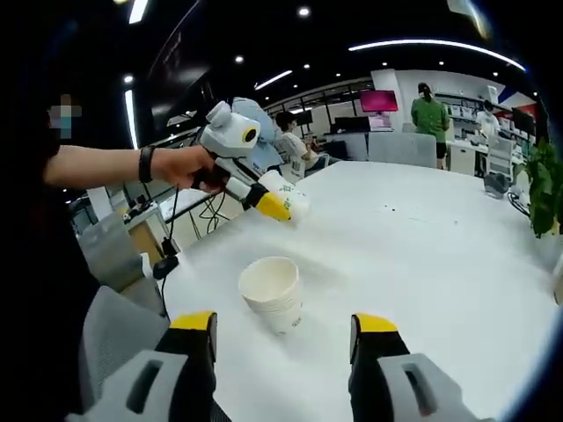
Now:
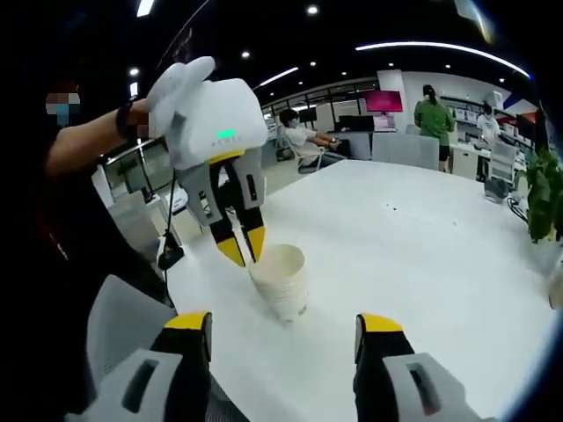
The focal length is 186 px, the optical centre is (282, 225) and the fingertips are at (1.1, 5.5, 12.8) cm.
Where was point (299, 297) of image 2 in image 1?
[292, 309]
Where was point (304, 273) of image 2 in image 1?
[297, 287]
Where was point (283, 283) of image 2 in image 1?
[275, 298]
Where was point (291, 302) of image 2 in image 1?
[284, 315]
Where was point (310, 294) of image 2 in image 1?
[305, 303]
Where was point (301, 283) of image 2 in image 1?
[292, 294]
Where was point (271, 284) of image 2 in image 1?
[261, 300]
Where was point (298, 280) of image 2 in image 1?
[288, 292]
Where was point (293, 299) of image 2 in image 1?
[286, 311]
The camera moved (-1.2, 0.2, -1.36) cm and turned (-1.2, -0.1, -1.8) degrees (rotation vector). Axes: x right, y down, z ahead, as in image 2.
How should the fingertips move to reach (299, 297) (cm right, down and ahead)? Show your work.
Same point in image 1: (292, 309)
Lens distortion: small
With the camera's turn undone = (292, 309) rotated by (1.2, 0.1, 1.8) degrees = (290, 305)
Disparity in x = 290 - 299 = -9 px, too small to triangulate
Estimated depth ≈ 22.4 cm
Right of the camera ≈ 2.2 cm
Down from the camera ≈ 9.2 cm
From the fingertips = (right, down, depth) - fingertips = (2.2, 9.2, 22.4) - (1.1, 5.5, 12.8) = (1.1, 3.7, 9.6) cm
If I closed now, would that point be between the fingertips? no
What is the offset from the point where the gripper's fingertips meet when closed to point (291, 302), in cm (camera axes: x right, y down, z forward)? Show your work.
Same point in image 1: (284, 315)
Lens distortion: small
With the camera's turn undone = (284, 315) rotated by (1.2, 0.1, 1.8) degrees = (282, 310)
Disparity in x = 282 - 291 = -9 px, too small to triangulate
Estimated depth ≈ 22.2 cm
Right of the camera ≈ 1.2 cm
Down from the camera ≈ 9.8 cm
From the fingertips = (right, down, depth) - fingertips = (1.2, 9.8, 22.2) - (1.1, 5.5, 12.8) = (0.1, 4.3, 9.4) cm
If I closed now, would that point be between the fingertips? no
